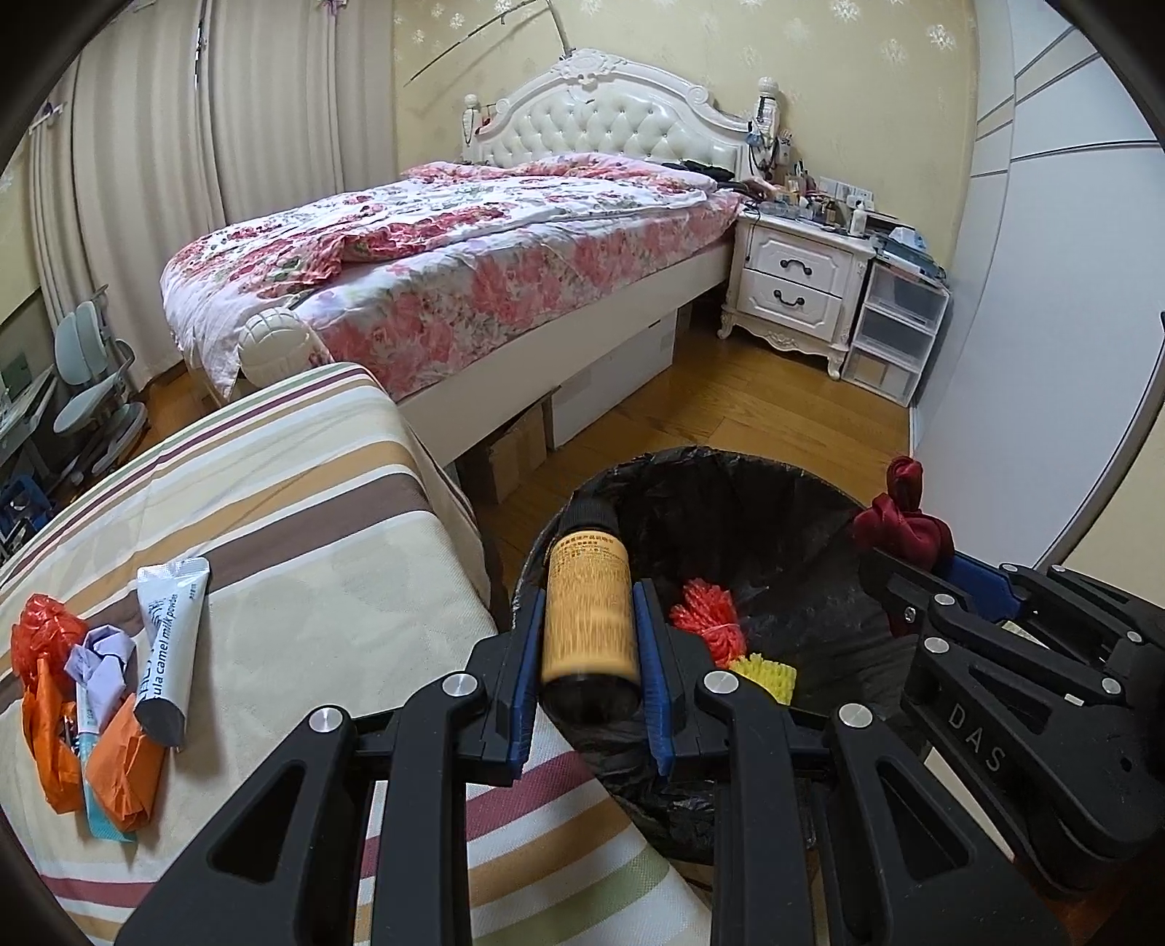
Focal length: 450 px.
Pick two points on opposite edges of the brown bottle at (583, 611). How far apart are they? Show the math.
Real size: about 2.1 cm
Endpoints: (546, 611), (632, 611)
Size in the image = 632 - 546 = 86 px
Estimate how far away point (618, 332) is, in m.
1.10
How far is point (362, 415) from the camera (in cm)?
24.4
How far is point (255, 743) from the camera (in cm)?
10.4
